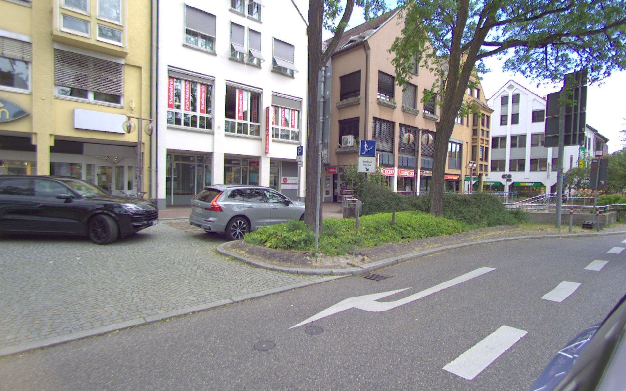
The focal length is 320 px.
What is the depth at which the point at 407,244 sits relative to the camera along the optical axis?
26.1 feet

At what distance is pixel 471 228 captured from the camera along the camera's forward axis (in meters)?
11.4

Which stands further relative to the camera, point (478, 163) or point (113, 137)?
point (478, 163)

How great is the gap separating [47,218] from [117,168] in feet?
36.6

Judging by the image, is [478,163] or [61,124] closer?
[61,124]

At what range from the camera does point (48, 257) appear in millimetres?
6971

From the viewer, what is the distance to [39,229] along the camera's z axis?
27.3ft

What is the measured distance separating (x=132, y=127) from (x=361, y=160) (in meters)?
10.9

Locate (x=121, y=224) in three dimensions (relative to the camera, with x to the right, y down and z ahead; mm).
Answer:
(-4920, 837, 8518)

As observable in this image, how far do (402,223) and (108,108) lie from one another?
1377cm

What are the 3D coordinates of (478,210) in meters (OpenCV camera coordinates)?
(7.16, 0.78, 13.66)

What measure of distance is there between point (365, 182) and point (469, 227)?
26.2 ft

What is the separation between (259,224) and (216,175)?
883cm

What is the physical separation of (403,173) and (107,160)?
65.8 ft

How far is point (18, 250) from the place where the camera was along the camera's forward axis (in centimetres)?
747

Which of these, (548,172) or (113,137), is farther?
(548,172)

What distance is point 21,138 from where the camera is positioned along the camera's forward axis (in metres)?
14.5

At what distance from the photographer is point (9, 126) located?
12622mm

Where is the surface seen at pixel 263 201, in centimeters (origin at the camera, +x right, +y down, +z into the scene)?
(-146, 30, 1043)

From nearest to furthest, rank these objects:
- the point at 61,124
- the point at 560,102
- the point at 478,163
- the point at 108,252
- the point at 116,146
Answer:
the point at 108,252 < the point at 560,102 < the point at 61,124 < the point at 116,146 < the point at 478,163

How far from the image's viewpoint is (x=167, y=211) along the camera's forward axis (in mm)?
15557

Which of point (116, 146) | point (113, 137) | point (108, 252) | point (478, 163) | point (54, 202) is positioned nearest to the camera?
point (108, 252)

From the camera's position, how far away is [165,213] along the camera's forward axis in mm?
14762
